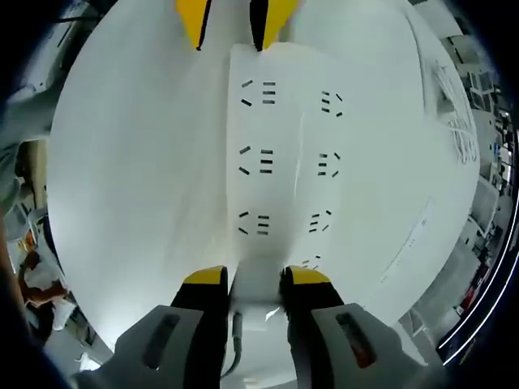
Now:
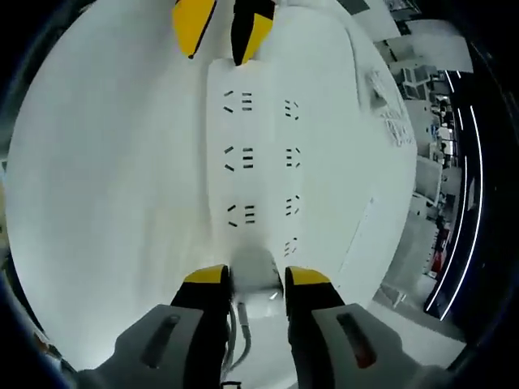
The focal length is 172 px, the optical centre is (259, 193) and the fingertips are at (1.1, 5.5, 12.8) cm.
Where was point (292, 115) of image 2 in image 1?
[332, 110]
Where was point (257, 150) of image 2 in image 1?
[278, 153]
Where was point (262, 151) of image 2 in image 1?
[284, 155]
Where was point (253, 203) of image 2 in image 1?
[268, 214]
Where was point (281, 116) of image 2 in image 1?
[315, 111]
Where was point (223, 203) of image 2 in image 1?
[236, 208]
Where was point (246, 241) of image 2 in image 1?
[256, 253]
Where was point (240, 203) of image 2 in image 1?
[253, 211]
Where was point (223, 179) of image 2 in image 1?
[237, 182]
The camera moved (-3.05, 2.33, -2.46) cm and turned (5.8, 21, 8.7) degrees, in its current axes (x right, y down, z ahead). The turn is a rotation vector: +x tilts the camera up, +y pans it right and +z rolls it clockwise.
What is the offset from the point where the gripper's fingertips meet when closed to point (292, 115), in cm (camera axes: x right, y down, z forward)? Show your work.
Same point in image 1: (332, 110)
Lens distortion: too large to triangulate
Estimated depth ≈ 16.3 cm
Right of the camera ≈ 3.5 cm
Down from the camera ≈ -8.2 cm
Offset = (right, down, depth) - fingertips = (3.5, -8.2, 16.3) - (1.1, 5.5, 12.8) = (2.4, -13.7, 3.5) cm
Is that point where the fingertips would close? no
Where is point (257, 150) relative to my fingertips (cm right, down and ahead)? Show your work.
Same point in image 1: (278, 153)
Lens distortion: small
Without the rotation = (278, 153) rotated by (-5.8, -21, -8.7) degrees = (209, 173)
Disparity in x = 209 - 257 = -48 px
Pixels from centre = 209 - 259 = -50 px
Depth = (focal length × move right - pixels from centre × move ahead) / disparity = (172 × (-3.05) - (-50) × (-2.46)) / (-48) = (-524.6 - 123) / (-48) = -647.6 / (-48) = 13.5 cm
Right of the camera = (x - centre x) × depth / focal length = (257 - 259) × 13.5 / 172 = -0.2 cm
Down from the camera = (y - centre y) × depth / focal length = (150 - 193) × 13.5 / 172 = -3.4 cm
Offset = (right, down, depth) - fingertips = (-0.2, -3.4, 13.5) - (1.1, 5.5, 12.8) = (-1.3, -8.9, 0.7) cm
Is that point where the fingertips would close? no
